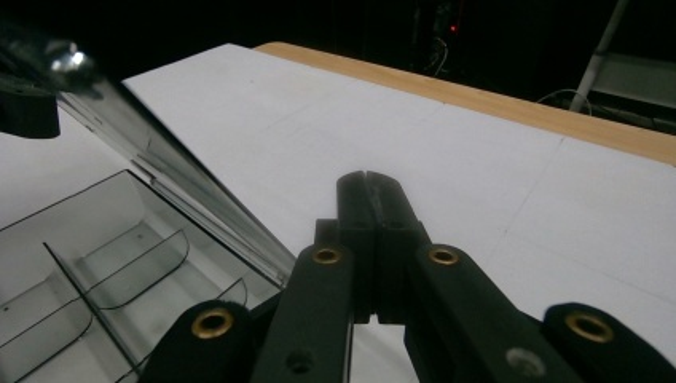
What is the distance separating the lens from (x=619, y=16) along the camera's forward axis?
3.730 ft

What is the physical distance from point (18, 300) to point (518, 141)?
389 millimetres

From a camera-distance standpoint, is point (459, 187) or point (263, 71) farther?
point (263, 71)

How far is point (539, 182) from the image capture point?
0.268 meters

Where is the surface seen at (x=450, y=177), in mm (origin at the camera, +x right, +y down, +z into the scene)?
(91, -11, 278)

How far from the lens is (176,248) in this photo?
231 millimetres

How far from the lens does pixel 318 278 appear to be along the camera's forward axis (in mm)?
66

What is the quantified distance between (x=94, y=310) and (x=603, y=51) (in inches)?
63.14

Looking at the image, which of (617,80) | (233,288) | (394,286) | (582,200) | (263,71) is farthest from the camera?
(617,80)

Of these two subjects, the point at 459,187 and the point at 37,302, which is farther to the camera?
the point at 459,187

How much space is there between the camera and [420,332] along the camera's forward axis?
6.7 cm

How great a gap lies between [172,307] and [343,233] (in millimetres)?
161

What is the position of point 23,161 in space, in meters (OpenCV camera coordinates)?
(-0.297, -0.028, 0.326)

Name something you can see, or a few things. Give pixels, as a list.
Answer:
- lid (174,184)

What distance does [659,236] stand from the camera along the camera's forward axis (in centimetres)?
22.2

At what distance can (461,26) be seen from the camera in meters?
1.625

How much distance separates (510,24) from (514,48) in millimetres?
94

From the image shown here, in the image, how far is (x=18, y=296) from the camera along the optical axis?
0.207 m
